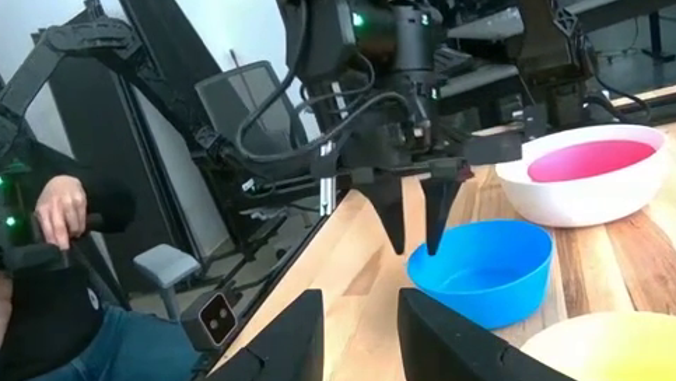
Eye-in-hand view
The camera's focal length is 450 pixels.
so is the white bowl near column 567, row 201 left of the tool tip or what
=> no
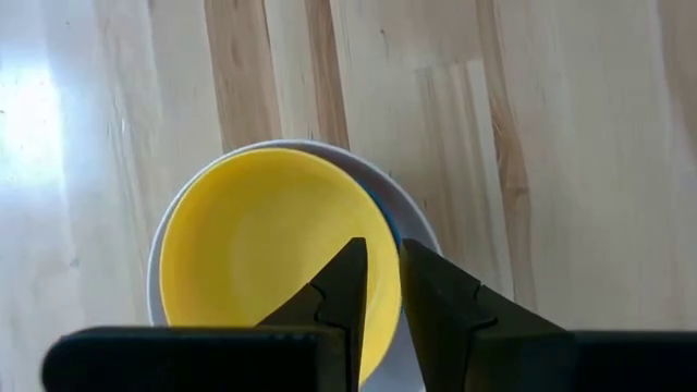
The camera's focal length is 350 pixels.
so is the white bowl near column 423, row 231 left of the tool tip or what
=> no
